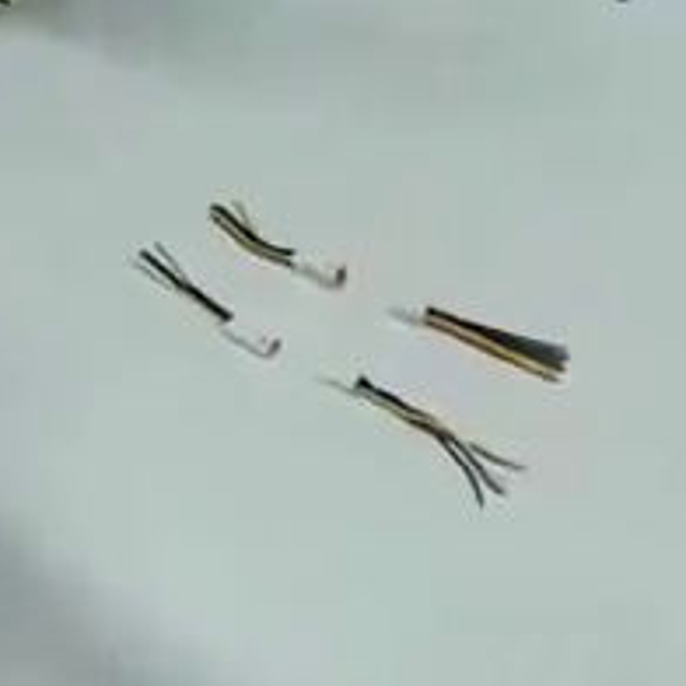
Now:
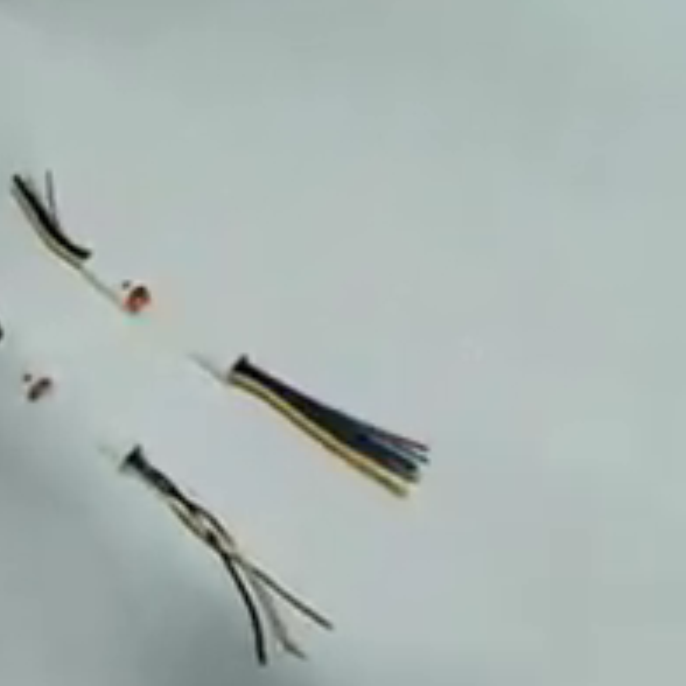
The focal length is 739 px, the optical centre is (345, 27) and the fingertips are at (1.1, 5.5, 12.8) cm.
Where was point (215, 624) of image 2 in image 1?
[439, 485]
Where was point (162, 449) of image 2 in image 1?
[380, 375]
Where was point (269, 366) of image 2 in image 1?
[449, 309]
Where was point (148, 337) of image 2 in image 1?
[351, 303]
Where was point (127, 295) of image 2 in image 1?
[333, 275]
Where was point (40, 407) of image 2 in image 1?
[274, 361]
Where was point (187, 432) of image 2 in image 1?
[398, 361]
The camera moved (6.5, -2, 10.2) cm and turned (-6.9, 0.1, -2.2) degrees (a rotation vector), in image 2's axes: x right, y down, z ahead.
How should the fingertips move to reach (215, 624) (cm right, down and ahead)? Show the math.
Same point in image 1: (439, 485)
Lens distortion: too large to triangulate
Depth by eye: about 14.8 cm
Right of the camera: about -3.5 cm
Down from the camera: about 16.1 cm
Offset = (right, down, depth) - fingertips = (-3.5, 16.1, 14.8) - (1.1, 5.5, 12.8) = (-4.6, 10.6, 2.0) cm
Between the fingers? no
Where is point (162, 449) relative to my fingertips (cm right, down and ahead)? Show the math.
Same point in image 1: (380, 375)
Lens distortion: too large to triangulate
Depth by eye: about 19.4 cm
Right of the camera: about -5.6 cm
Down from the camera: about 12.9 cm
Offset = (right, down, depth) - fingertips = (-5.6, 12.9, 19.4) - (1.1, 5.5, 12.8) = (-6.7, 7.4, 6.6) cm
Between the fingers? no
